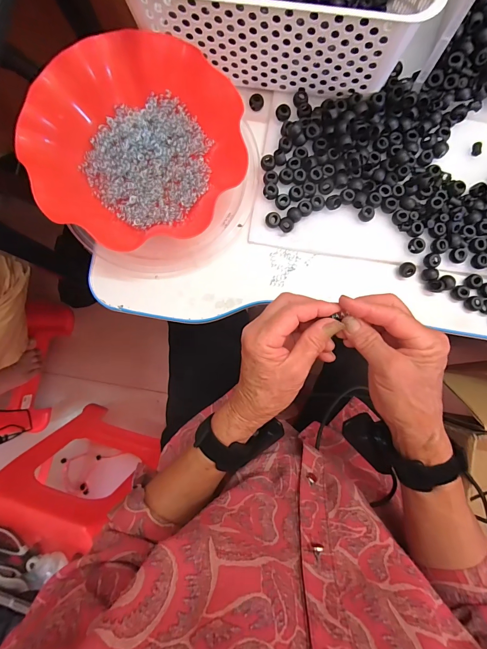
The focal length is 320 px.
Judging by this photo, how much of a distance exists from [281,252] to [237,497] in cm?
26.9

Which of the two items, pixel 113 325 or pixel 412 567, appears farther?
pixel 113 325

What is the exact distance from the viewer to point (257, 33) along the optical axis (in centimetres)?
31.1

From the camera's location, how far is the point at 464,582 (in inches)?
11.25

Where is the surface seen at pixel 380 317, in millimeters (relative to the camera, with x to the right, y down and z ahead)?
(117, -6, 269)

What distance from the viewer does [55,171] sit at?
0.344 meters

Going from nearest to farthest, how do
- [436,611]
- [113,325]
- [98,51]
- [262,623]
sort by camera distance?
[262,623]
[436,611]
[98,51]
[113,325]

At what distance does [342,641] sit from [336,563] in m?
0.068

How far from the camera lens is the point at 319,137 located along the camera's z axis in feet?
1.209

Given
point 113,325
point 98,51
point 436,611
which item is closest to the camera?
point 436,611

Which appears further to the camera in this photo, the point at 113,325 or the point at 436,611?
the point at 113,325

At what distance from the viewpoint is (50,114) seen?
34.0 cm

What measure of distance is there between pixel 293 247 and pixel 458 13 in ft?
0.850

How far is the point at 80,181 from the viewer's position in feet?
1.192

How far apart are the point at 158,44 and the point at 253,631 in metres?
0.503

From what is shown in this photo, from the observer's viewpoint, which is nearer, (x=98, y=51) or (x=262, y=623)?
(x=262, y=623)

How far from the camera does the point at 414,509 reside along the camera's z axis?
30.4 cm

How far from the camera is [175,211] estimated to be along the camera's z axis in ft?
1.189

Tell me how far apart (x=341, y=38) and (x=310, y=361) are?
1.002ft

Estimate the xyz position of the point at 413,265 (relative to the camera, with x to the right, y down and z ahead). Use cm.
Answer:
(19.6, -6.8, 36.5)

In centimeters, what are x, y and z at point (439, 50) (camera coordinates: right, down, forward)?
(20.3, -28.3, 32.5)

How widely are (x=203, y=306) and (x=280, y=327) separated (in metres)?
0.131

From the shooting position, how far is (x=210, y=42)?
0.333m
